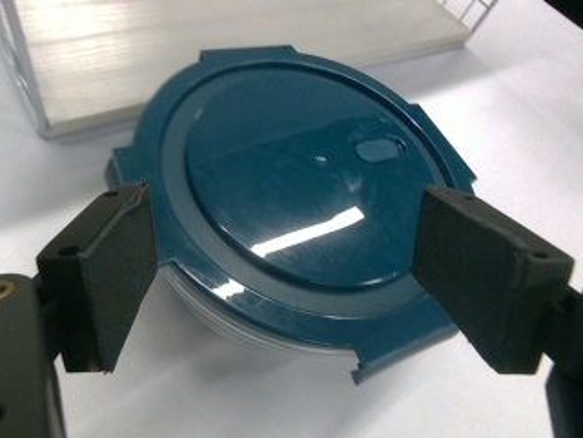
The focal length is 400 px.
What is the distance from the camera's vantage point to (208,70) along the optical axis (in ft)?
0.573

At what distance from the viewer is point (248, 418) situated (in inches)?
6.57

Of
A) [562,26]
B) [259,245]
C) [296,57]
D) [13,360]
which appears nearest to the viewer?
[13,360]

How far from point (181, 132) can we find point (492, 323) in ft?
0.402

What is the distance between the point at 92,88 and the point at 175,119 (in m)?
0.099

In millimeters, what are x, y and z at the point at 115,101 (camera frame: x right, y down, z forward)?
(-101, -67, 219)

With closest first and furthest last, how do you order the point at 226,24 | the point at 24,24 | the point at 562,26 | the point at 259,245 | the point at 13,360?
the point at 13,360
the point at 259,245
the point at 24,24
the point at 226,24
the point at 562,26

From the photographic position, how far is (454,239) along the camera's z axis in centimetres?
9.7

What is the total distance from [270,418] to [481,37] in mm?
442

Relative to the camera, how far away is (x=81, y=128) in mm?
209

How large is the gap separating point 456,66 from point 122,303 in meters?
0.393

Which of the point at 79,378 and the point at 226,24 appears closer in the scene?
the point at 79,378

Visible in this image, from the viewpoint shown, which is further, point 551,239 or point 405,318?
point 551,239

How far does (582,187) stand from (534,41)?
0.739 ft

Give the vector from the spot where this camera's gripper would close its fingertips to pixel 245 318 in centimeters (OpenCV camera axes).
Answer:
(-1.5, 2.9, 0.9)

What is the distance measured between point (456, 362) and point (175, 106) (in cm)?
18.8

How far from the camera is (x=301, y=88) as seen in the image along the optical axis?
187 millimetres

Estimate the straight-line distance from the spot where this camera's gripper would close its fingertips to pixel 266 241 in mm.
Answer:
27

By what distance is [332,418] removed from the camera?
0.586ft

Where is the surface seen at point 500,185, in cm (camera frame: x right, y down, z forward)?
(15.5, -2.5, 30.8)

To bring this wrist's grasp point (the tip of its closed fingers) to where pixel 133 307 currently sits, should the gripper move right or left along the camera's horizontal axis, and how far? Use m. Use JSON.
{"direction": "left", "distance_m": 0.037}

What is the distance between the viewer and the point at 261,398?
17.3 centimetres

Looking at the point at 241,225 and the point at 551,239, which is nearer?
the point at 241,225

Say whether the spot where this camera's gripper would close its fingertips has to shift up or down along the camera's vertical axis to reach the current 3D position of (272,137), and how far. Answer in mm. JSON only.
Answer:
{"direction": "up", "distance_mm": 36}

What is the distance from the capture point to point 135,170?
137 mm

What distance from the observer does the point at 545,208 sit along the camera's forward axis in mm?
310

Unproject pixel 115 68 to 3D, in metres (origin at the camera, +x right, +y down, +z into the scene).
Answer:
(-0.108, -0.092, 0.233)
